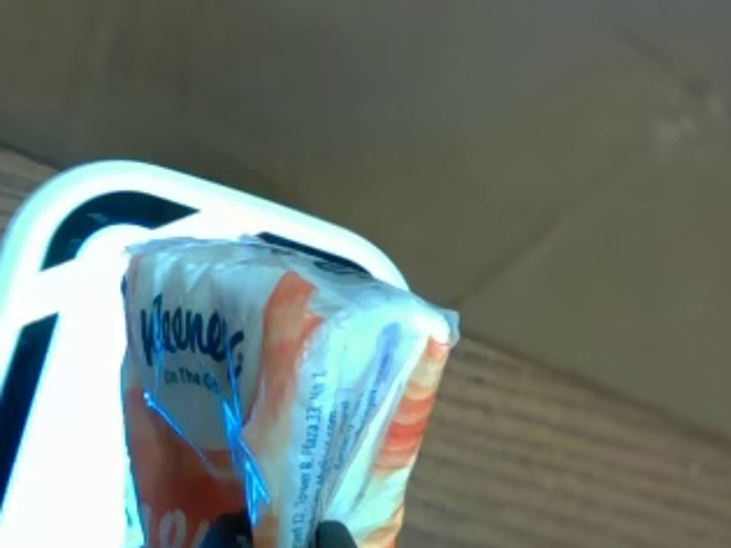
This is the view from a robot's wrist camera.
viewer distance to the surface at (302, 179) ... 9.4in
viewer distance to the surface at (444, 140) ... 8.5in
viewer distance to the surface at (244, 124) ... 8.8in
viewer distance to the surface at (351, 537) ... 3.3in
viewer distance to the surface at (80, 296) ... 5.2in
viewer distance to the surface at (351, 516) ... 3.6in
